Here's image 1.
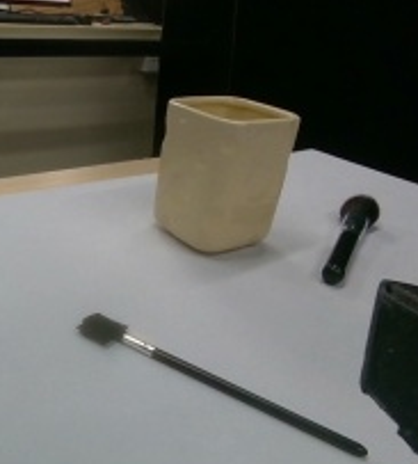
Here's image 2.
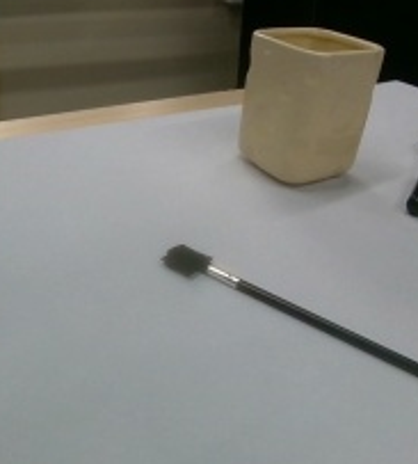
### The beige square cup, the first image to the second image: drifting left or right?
right

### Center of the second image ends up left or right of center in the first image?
left

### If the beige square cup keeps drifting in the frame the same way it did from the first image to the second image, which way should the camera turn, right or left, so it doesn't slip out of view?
right

